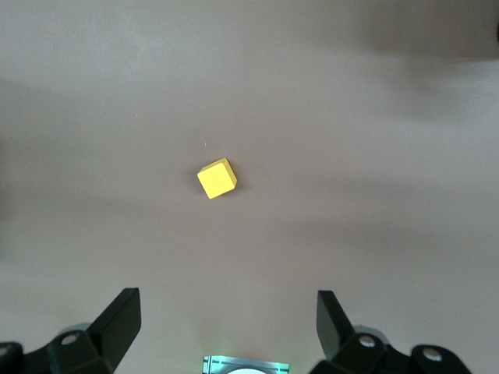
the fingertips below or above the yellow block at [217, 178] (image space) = below
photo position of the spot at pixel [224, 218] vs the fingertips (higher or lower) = higher
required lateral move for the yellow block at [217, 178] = left
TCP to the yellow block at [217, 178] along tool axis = 35.3 cm
